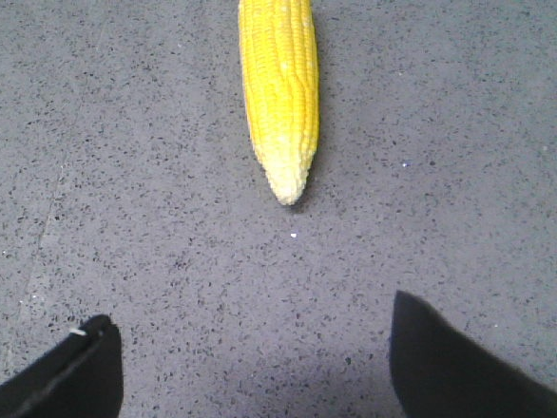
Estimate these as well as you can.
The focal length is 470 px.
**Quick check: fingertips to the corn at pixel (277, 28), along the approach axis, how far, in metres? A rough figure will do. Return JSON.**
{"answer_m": 0.22}

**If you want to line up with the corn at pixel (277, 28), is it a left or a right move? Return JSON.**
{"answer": "right"}

